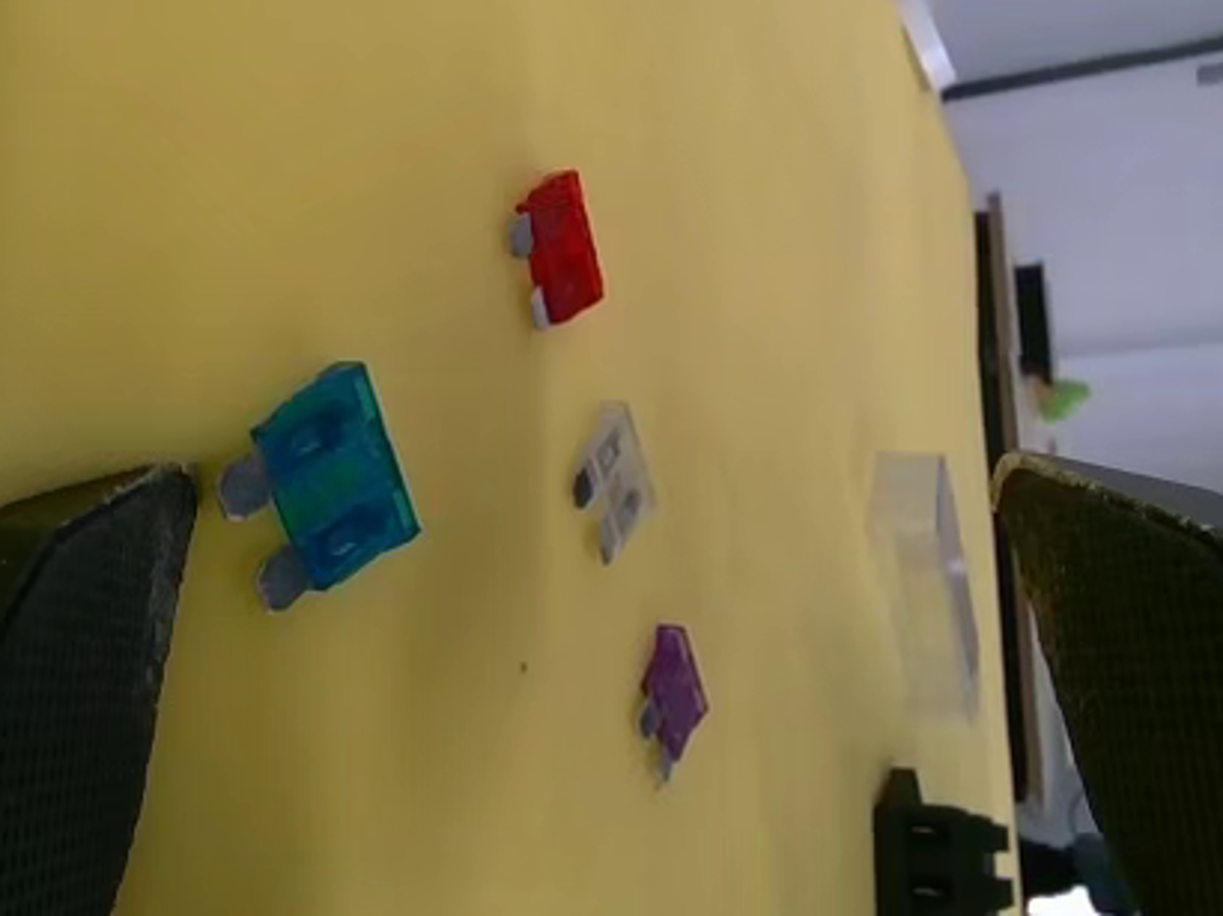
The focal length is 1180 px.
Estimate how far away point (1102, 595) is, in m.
0.083
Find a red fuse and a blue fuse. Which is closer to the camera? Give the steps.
Red fuse: pixel (553, 237), depth: about 16.2 cm
Blue fuse: pixel (320, 460), depth: about 10.8 cm
Depths: 10.8 < 16.2
Closer to the camera: blue fuse
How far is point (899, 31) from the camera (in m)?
0.537
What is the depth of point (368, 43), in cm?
13.2
